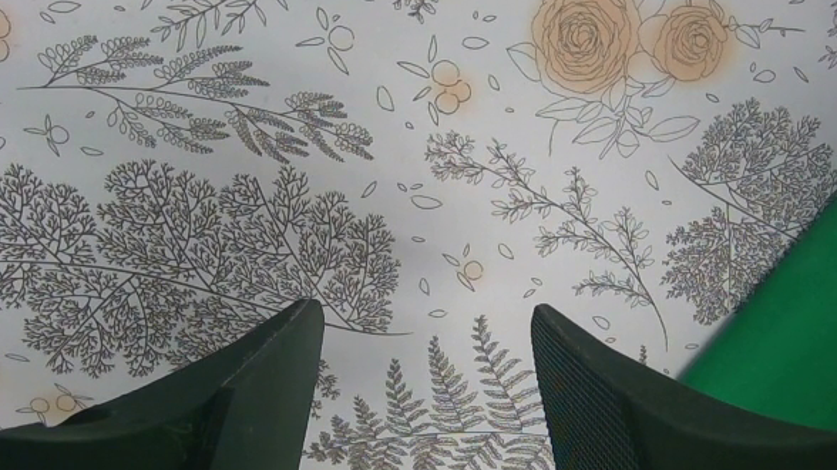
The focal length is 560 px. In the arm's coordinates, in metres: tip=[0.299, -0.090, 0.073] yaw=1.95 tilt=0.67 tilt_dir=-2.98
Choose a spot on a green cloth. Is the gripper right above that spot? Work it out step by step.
Green cloth: at (803, 356)
Spot straight below the gripper: (396, 262)
Gap right in the image ≈ 0.172 m
Gap up in the image ≈ -0.045 m
Image right, in the arm's axes = (cos(yaw), sin(yaw)) = (cos(1.95), sin(1.95)) = (-0.370, 0.929)
Image up, in the arm's axes = (-sin(yaw), cos(yaw)) = (-0.929, -0.370)
Move = gap right · image right + gap up · image up = 0.172 · (-0.370, 0.929) + (-0.045) · (-0.929, -0.370) = (-0.022, 0.176) m
New position = tip + move = (0.299, -0.090) + (-0.022, 0.176) = (0.277, 0.086) m
Distance to move = √((-0.022)² + 0.176²) = 0.177 m
Lined up (within 0.02 m)? 0.177 ≥ 0.02, so no
